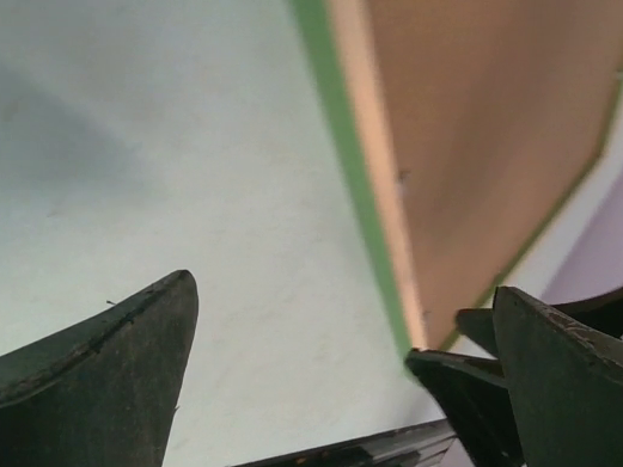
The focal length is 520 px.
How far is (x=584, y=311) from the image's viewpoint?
0.255m

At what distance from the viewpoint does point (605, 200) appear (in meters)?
0.817

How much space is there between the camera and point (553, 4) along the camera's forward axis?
29.2 centimetres

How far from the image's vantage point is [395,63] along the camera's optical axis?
0.213 m

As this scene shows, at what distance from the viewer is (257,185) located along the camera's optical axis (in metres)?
0.203

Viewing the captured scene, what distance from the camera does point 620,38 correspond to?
0.404 meters

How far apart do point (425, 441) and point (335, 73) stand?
2.049 feet

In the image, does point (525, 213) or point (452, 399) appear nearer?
point (452, 399)

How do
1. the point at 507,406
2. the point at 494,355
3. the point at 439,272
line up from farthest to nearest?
the point at 439,272, the point at 494,355, the point at 507,406

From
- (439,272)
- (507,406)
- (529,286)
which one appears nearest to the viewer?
(507,406)

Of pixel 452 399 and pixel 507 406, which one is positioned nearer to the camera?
pixel 507 406

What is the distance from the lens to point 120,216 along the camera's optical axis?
0.166 metres

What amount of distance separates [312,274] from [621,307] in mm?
154

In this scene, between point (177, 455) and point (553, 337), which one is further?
point (177, 455)

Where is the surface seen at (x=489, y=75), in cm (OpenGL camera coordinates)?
(10.0, 8.8, -28.1)

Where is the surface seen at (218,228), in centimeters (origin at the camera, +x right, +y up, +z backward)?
(-3.5, 0.2, -20.0)

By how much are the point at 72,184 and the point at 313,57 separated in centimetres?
9.4

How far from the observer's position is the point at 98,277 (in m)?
0.172

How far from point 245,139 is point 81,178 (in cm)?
5.8

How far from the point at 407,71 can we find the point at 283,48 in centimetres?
6.9

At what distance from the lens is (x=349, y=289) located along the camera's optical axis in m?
0.303

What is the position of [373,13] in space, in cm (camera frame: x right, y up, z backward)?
(2.3, 8.2, -19.0)

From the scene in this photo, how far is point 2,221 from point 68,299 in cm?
3.6
